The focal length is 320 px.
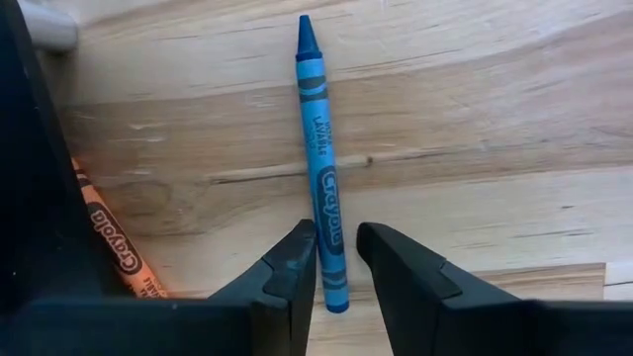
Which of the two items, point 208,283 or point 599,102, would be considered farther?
point 208,283

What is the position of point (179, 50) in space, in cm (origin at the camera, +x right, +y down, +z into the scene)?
(-4.1, -3.8, 9.3)

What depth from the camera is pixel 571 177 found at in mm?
89

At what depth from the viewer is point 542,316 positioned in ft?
0.12

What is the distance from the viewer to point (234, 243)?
10.8cm

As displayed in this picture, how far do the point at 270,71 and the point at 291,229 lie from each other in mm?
49

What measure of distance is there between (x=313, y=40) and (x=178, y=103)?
4.5cm

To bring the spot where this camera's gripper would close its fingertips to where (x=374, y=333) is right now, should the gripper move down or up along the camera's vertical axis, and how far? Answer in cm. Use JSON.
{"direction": "down", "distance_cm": 3.4}

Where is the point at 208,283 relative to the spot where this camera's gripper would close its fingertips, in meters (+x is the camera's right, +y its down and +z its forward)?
(-0.049, 0.017, 0.004)

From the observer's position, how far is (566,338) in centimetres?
3.6

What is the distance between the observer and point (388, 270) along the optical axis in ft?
0.28

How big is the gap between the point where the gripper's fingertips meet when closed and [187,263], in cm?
5.7

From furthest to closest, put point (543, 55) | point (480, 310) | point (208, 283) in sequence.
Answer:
point (208, 283) > point (543, 55) > point (480, 310)

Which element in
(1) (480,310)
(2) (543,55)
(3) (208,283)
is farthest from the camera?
(3) (208,283)

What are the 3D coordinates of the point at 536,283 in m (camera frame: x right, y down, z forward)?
(0.068, 0.032, 0.098)

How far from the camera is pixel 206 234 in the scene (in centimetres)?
10.8

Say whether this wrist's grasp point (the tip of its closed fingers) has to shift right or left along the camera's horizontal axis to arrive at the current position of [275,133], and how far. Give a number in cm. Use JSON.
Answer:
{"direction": "left", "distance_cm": 2.3}

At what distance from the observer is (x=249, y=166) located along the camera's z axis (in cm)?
10.0

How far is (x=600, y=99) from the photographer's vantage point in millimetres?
83

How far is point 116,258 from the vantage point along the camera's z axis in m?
0.11

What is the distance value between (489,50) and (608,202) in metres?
0.06

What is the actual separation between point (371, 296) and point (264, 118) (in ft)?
0.22

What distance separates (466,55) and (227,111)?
68mm

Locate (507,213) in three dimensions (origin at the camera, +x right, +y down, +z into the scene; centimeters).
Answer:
(5.6, 1.0, 9.4)

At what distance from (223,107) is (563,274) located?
11.5cm

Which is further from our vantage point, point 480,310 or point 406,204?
point 406,204
